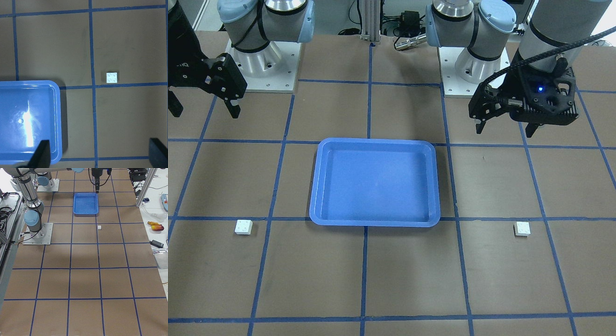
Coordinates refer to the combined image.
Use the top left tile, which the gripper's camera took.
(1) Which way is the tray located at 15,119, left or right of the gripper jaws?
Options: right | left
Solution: left
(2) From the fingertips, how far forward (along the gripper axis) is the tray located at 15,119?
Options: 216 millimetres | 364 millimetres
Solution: 364 millimetres
